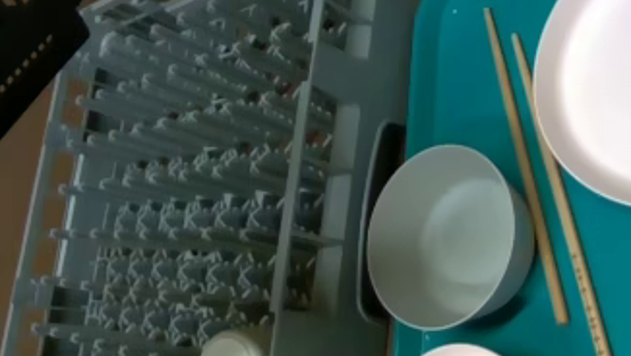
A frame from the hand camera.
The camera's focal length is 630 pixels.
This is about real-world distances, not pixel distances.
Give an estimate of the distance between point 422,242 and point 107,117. 0.523 m.
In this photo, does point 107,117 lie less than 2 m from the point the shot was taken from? Yes.
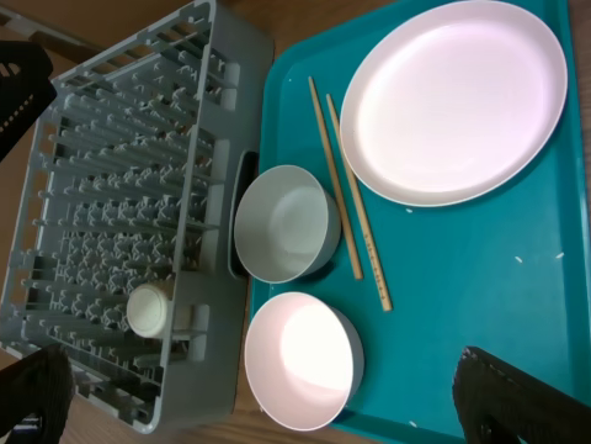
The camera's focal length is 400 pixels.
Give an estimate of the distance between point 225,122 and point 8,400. 0.415 m.
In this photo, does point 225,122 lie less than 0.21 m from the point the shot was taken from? No.
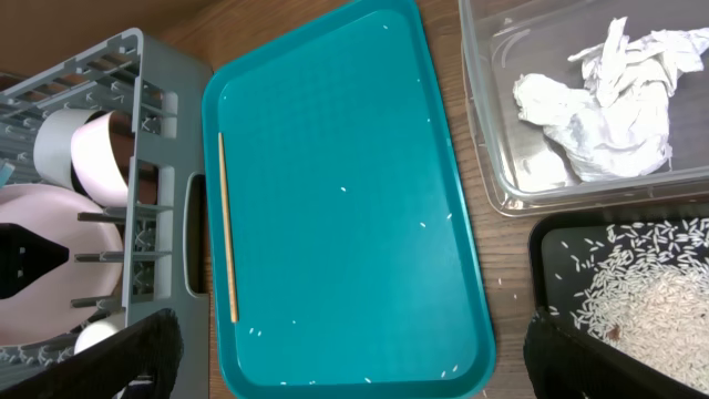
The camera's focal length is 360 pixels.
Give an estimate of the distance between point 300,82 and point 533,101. 0.258 m.
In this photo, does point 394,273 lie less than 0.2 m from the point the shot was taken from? No.
